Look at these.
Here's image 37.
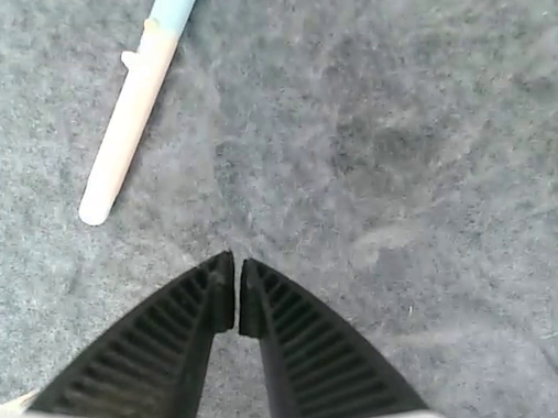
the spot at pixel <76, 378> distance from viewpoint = 0.087 m
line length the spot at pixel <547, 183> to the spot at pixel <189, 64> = 0.135 m
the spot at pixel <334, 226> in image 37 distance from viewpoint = 0.191 m
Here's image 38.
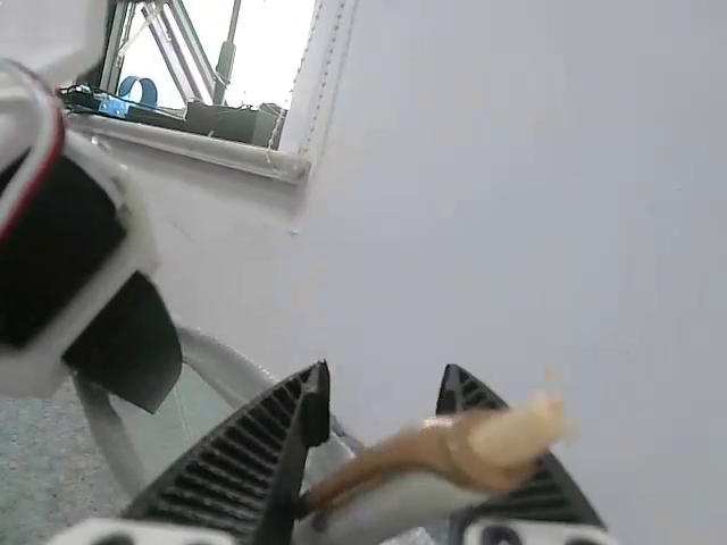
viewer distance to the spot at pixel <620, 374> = 0.394 m
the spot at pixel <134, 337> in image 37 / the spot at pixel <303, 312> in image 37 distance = 0.036 m
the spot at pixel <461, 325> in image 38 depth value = 0.483 m
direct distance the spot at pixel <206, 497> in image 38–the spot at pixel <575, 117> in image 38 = 0.436 m
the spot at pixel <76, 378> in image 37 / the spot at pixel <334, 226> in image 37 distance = 0.120 m
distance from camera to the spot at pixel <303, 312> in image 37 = 0.111 m
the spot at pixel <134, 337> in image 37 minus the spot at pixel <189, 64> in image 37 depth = -0.076 m
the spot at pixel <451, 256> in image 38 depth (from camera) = 0.497 m
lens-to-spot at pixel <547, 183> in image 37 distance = 0.179 m
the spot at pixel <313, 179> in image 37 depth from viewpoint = 0.186 m
